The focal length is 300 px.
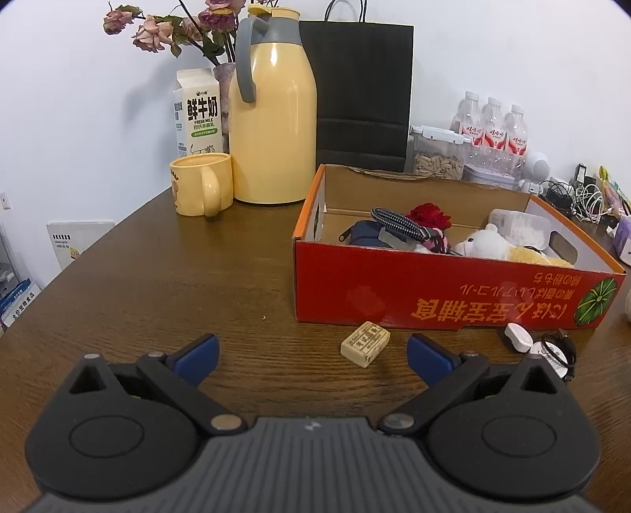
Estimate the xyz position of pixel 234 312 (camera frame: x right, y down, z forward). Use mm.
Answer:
(-64, 39, 231)

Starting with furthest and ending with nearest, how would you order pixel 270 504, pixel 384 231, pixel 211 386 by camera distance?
pixel 384 231 > pixel 211 386 > pixel 270 504

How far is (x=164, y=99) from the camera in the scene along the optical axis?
580 millimetres

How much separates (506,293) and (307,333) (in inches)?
6.07

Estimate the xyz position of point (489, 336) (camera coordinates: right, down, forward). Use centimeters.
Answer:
(14.3, 5.9, 20.5)

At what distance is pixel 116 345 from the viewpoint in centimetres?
18.9

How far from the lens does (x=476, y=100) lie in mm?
498

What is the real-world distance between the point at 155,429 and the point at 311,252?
0.146 metres

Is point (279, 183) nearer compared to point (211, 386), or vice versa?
point (211, 386)

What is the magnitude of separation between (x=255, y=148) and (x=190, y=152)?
0.520 feet

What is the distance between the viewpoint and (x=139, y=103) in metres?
0.584

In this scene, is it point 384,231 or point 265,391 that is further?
point 384,231

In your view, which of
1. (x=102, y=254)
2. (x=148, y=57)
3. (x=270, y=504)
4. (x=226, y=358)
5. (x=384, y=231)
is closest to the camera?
(x=270, y=504)

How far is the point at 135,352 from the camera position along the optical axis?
187 millimetres

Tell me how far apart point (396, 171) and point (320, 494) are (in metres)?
0.552

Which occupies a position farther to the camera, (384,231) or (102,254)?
(102,254)

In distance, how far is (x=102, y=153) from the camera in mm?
656

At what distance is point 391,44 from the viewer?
40.2 centimetres

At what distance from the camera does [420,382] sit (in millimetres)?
175

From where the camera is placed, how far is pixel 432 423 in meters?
0.061

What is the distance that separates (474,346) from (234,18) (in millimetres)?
551

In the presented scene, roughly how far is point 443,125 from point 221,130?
1.564ft

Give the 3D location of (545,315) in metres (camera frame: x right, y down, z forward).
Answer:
(0.200, 0.045, 0.194)
